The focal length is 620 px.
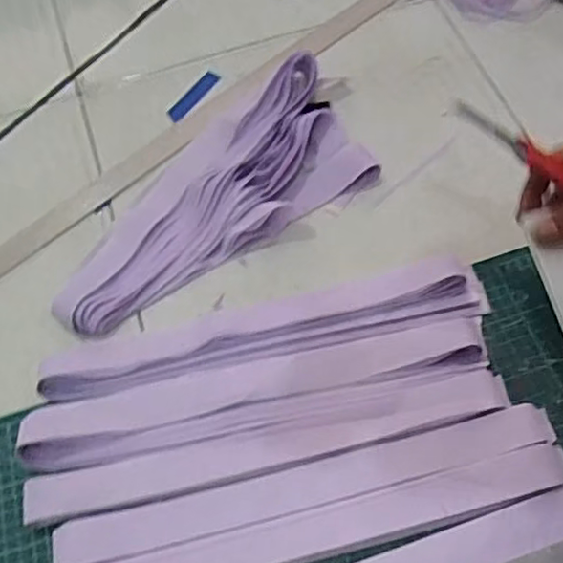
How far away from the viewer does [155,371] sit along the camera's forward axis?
0.505 meters

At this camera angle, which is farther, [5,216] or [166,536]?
[5,216]

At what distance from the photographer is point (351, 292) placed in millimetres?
524

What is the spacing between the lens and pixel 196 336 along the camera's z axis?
1.697ft

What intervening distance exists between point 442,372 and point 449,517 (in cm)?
11.1

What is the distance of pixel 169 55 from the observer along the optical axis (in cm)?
69.3

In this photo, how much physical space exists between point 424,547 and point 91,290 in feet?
1.150

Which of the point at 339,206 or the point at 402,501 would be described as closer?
the point at 402,501

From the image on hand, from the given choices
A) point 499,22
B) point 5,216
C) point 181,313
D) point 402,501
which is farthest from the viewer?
point 499,22

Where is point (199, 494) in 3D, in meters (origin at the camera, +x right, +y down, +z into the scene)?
(-0.058, 0.157, 0.447)

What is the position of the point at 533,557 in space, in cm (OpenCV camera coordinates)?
(17.4, 19.1, 39.1)

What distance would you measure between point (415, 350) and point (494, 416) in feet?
0.273

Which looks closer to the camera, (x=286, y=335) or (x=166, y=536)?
(x=166, y=536)

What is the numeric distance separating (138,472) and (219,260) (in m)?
0.197

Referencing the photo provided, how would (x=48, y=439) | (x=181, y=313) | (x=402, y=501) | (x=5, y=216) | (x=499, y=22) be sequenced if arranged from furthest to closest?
(x=499, y=22)
(x=5, y=216)
(x=181, y=313)
(x=48, y=439)
(x=402, y=501)

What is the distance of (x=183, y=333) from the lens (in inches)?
20.54

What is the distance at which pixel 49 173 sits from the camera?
63.6cm

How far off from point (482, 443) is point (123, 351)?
0.294 metres

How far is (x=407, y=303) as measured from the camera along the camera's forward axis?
50.6cm

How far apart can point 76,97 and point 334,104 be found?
265 millimetres

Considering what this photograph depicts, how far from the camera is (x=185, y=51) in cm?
69.7

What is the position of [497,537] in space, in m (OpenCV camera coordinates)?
(0.152, 0.180, 0.402)

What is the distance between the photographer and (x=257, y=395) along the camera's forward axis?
1.582ft
